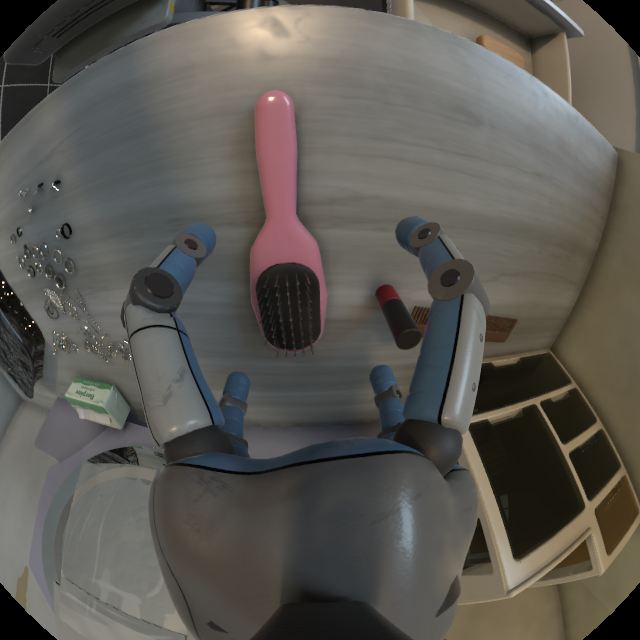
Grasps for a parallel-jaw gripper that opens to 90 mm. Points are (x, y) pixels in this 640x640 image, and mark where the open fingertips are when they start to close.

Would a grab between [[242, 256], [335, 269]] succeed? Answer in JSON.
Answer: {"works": true}

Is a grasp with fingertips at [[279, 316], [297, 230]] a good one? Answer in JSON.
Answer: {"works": false, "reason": "too_narrow"}

